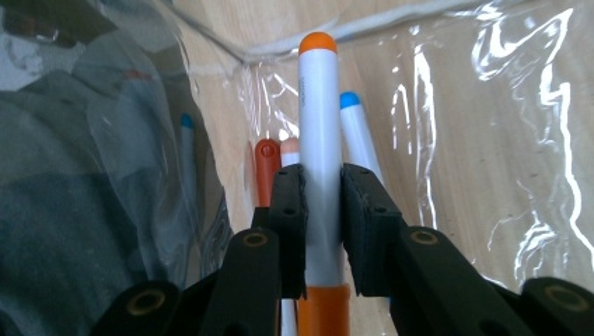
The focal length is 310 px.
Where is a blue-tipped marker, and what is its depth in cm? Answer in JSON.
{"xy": [355, 132], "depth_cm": 17.5}
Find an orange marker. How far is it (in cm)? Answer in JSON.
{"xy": [266, 164], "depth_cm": 18.5}
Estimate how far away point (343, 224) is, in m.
0.109
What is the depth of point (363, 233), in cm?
8.1
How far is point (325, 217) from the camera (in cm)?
10.7
